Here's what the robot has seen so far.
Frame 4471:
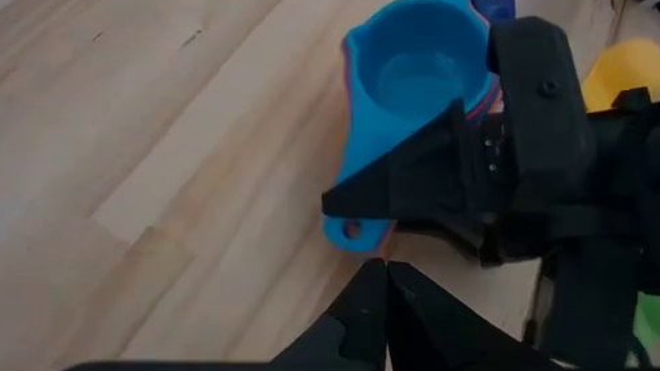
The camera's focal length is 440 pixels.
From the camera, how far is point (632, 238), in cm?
16.2
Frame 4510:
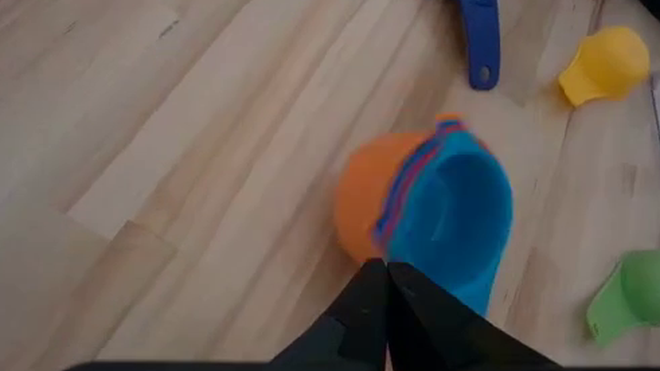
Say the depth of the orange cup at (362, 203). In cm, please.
20.9
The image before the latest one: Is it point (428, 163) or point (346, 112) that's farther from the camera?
point (346, 112)
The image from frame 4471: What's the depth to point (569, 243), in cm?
16.9
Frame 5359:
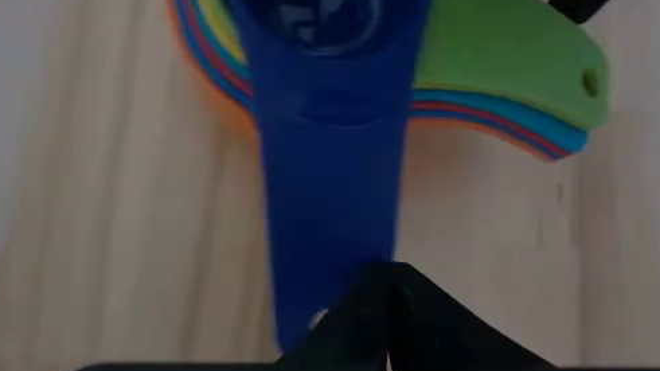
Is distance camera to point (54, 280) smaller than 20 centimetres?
Yes
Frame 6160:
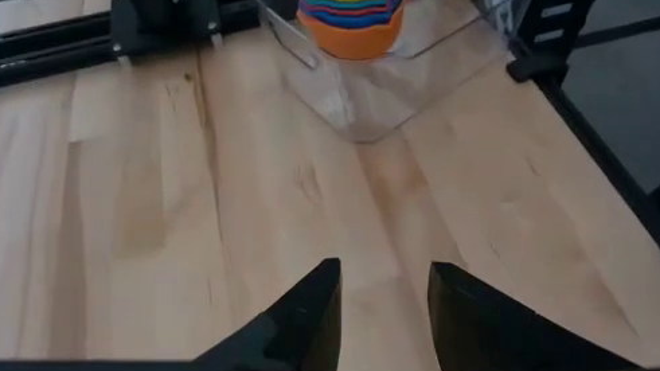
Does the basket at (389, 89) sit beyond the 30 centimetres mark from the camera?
Yes
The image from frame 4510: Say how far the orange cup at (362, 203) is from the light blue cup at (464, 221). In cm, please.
5.5
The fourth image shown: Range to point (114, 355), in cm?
32.3
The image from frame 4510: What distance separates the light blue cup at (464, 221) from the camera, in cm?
21.8
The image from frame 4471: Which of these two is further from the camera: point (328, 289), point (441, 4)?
point (328, 289)
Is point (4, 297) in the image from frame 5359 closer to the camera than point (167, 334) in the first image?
Yes
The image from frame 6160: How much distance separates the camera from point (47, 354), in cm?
32.9
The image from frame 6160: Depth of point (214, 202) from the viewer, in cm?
39.6
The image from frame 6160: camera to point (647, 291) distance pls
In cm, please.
30.8
